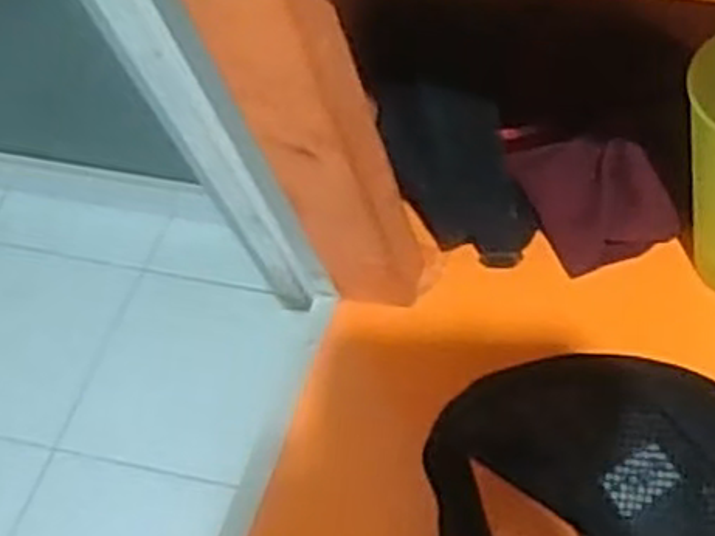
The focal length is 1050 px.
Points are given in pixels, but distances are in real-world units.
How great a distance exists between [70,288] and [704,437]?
1.580 m

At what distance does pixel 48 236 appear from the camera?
1980mm

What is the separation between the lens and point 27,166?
6.922 ft

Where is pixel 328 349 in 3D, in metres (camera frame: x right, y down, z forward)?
(-0.012, 0.046, 0.619)

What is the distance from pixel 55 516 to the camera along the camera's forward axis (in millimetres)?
1712

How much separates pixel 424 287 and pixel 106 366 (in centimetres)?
125.7

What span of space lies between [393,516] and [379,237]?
0.152 meters

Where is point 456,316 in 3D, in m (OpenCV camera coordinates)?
(0.060, 0.028, 0.615)

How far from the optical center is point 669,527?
16.92 inches

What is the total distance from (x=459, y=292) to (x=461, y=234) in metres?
0.044

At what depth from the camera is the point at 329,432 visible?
604 mm

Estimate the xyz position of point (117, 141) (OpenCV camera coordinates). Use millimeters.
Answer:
(-536, -302, 2623)

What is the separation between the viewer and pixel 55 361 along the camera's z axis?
184.5 cm

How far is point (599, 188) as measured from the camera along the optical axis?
0.596m

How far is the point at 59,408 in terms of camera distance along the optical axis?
179.5cm

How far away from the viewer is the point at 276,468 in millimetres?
601
